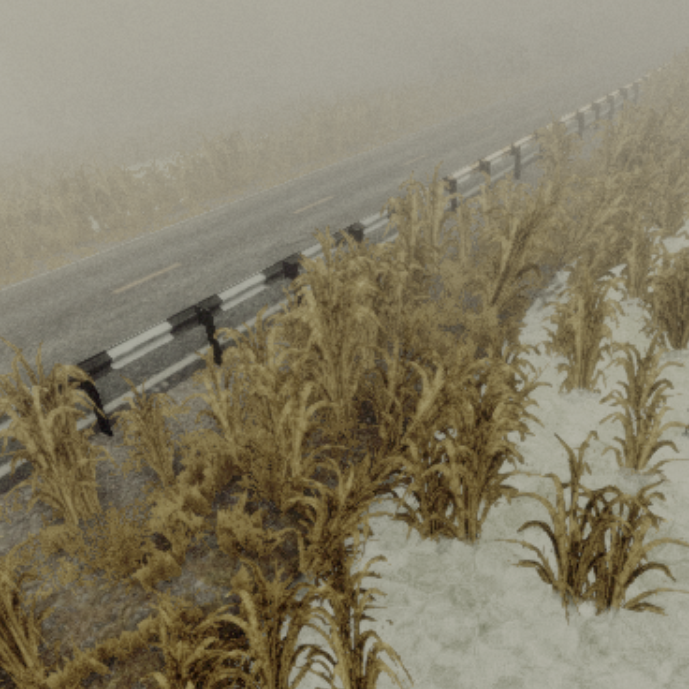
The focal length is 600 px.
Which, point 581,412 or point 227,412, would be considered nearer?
point 227,412

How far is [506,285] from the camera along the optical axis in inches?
351

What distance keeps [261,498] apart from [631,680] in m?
3.46

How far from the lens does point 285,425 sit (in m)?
5.59

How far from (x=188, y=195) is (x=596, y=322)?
1688cm

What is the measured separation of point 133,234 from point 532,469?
14.0m

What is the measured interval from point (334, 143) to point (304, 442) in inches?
939

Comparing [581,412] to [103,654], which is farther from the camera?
[581,412]

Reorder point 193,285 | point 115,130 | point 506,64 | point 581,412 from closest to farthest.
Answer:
point 581,412, point 193,285, point 506,64, point 115,130

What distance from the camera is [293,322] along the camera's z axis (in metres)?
7.50

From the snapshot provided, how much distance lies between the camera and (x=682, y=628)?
4803 mm

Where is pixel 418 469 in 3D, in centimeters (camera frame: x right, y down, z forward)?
(66, 113, 534)

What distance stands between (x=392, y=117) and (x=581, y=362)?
26.2m

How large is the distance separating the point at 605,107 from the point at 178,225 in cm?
1983

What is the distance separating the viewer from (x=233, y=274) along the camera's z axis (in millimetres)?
11994

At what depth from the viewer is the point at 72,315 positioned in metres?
10.9

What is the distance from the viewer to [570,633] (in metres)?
4.84

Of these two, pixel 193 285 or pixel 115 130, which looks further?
pixel 115 130

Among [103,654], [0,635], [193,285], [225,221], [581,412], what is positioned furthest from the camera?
[225,221]

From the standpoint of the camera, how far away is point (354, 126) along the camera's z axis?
92.5ft
